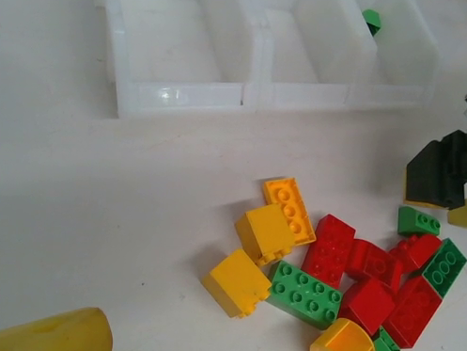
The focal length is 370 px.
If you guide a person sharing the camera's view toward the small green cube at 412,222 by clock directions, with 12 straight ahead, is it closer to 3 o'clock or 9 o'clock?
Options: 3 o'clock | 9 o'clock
3 o'clock
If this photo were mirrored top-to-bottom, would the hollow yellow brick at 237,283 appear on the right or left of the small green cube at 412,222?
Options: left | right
left
